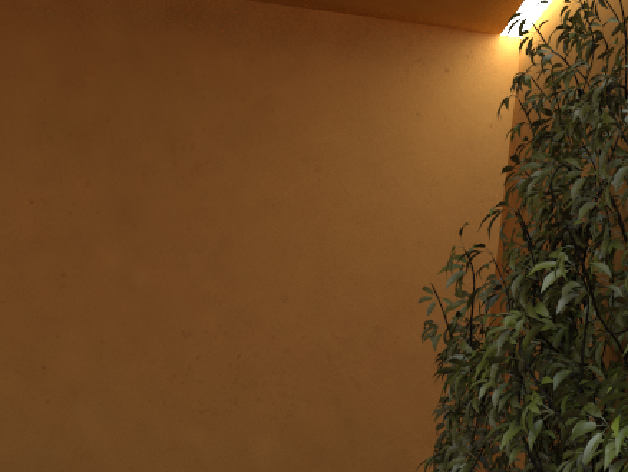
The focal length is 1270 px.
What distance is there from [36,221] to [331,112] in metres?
1.75

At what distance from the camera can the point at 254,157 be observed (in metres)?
7.28

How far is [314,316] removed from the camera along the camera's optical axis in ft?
23.8

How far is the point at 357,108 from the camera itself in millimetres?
7269

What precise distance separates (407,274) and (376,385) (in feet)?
2.15

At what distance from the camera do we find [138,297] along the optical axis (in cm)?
727

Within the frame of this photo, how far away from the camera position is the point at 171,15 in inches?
287

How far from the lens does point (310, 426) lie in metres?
7.24

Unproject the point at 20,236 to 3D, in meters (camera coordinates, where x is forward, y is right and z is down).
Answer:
(7.29, -1.61, 0.00)

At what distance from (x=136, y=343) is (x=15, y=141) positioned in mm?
1305

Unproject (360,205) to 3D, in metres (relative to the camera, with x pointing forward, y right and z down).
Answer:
(7.26, 0.27, -0.17)

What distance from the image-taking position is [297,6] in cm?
726

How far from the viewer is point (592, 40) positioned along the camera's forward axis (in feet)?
11.2

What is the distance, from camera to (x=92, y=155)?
729cm

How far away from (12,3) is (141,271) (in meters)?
1.64

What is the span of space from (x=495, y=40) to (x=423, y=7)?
0.64 metres

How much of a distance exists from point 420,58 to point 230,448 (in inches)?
96.9

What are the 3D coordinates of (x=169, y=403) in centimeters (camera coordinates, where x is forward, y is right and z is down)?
(725, -80, 94)
